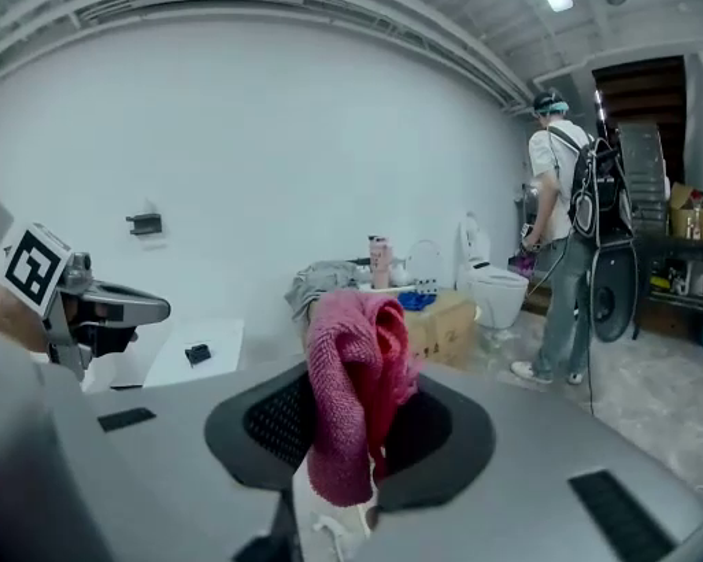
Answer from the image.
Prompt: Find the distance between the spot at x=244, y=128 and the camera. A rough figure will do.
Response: About 89 centimetres.

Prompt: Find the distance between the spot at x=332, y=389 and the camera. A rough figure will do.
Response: About 8 centimetres.

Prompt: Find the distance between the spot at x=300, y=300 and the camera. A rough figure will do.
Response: About 92 centimetres.

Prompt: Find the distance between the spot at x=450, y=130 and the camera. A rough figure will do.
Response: About 151 centimetres.

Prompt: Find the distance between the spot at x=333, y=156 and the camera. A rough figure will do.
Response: About 114 centimetres.

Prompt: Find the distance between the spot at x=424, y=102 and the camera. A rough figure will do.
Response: About 133 centimetres.

